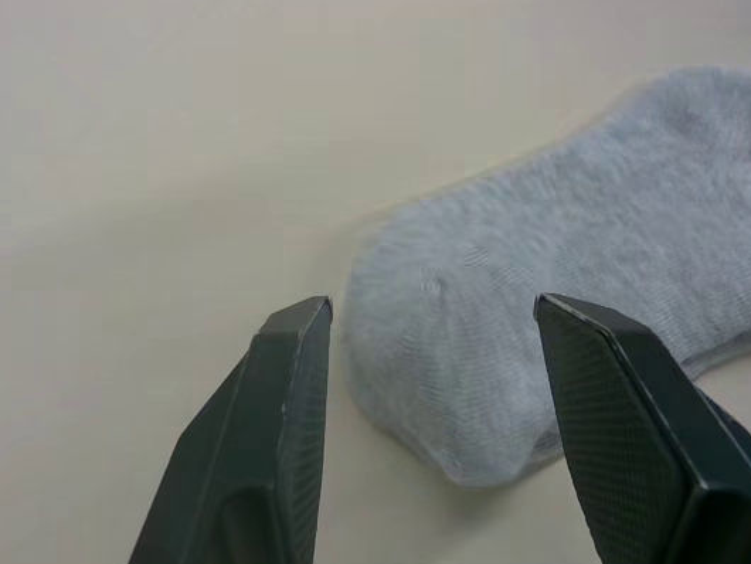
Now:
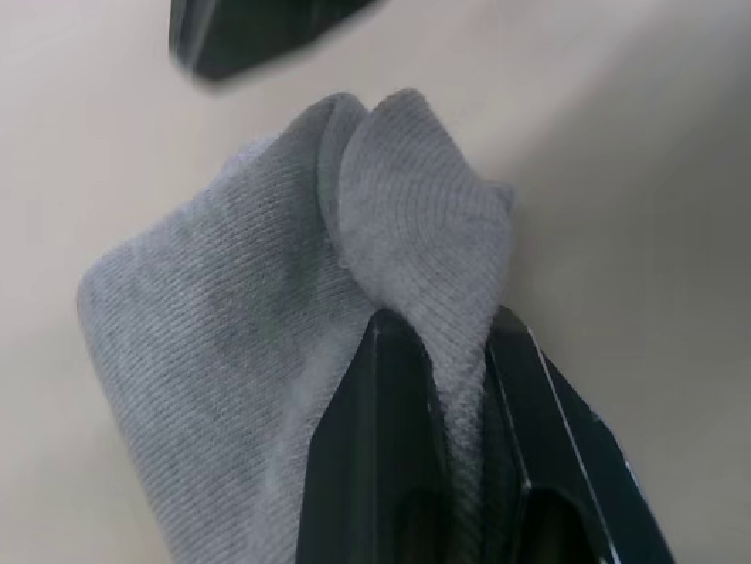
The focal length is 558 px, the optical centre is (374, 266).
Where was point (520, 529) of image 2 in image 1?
on the gripper
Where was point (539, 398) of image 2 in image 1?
on the gripper
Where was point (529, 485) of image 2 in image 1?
on the gripper
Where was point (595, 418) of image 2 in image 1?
on the gripper
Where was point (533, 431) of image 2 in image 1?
on the gripper
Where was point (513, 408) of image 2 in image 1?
on the gripper
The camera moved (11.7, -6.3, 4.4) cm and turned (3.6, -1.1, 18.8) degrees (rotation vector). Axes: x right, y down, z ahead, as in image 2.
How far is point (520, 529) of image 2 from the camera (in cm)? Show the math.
In image 1: it moves with the camera, so can't triangulate
Depth ≈ 5.8 cm
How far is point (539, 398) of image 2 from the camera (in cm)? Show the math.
In image 1: it moves with the camera, so can't triangulate
Depth ≈ 6.4 cm
